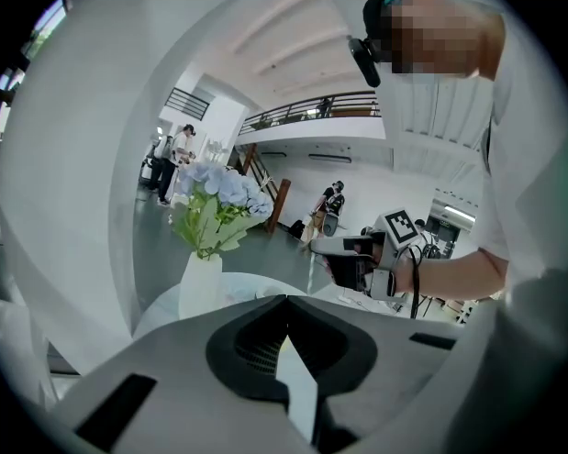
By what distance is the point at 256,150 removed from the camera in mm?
4041

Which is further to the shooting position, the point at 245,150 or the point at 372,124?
the point at 245,150

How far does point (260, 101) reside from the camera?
415.1 cm

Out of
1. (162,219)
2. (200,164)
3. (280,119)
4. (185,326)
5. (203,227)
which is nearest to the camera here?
(185,326)

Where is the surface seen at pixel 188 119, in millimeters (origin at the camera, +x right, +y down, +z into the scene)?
(-2930, -3306, 3152)

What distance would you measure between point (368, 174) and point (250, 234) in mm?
2877

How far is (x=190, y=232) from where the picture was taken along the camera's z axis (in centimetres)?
17.1

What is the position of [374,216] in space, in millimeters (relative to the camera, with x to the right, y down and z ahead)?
(1955, -224, 2669)

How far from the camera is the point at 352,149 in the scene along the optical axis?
107.81 inches

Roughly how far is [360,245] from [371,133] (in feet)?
8.508

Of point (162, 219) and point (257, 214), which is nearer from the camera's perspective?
point (257, 214)

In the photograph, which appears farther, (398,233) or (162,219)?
(162,219)

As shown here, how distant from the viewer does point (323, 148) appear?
10.688 ft

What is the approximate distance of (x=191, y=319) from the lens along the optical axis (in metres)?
0.063

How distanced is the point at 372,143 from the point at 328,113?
135.6cm

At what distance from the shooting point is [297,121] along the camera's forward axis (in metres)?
2.826

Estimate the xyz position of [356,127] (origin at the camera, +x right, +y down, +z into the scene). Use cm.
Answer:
(126.0, -176.2, 196.2)

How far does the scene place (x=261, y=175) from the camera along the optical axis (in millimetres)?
3736

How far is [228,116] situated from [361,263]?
9.525 ft

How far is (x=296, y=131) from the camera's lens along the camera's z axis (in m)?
2.817

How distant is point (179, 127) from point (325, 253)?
5.243 meters

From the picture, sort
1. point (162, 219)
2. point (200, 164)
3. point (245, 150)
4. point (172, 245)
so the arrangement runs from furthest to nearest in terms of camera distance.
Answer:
1. point (245, 150)
2. point (162, 219)
3. point (172, 245)
4. point (200, 164)

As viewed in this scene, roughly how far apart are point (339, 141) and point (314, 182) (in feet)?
4.324
